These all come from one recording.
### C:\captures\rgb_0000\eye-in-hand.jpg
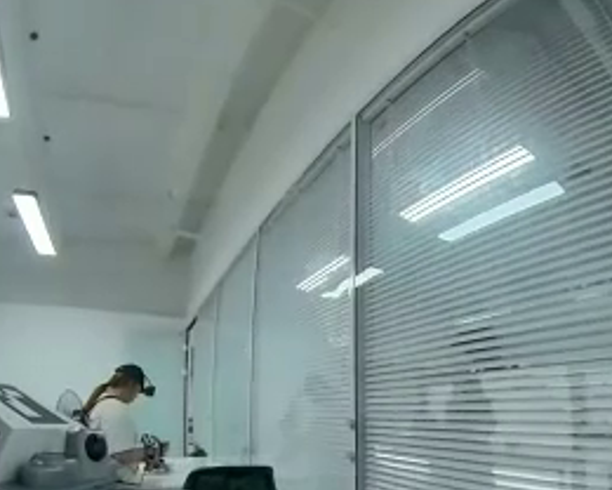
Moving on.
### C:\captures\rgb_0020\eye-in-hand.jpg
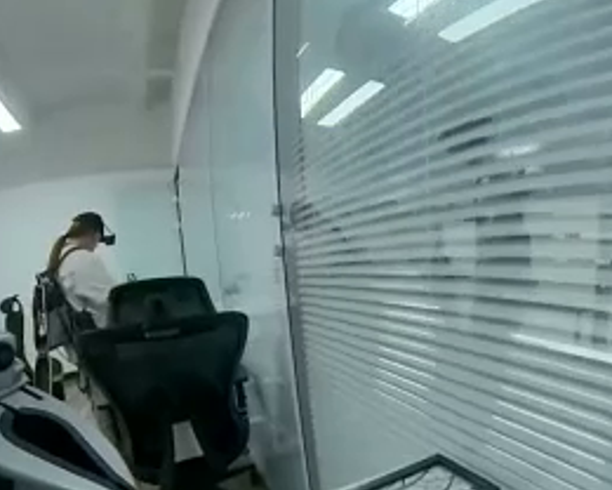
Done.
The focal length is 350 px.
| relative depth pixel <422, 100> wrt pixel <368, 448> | -135 millimetres. |
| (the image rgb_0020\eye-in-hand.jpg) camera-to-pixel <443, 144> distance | 493 millimetres. |
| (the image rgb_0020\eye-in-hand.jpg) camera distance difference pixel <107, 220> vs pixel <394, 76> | 4075 millimetres. |
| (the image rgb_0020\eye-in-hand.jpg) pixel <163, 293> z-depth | 1117 millimetres. |
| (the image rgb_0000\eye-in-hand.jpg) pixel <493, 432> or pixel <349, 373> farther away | Pixel <349, 373>. |
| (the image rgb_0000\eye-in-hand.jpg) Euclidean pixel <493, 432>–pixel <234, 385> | 2085 millimetres. |
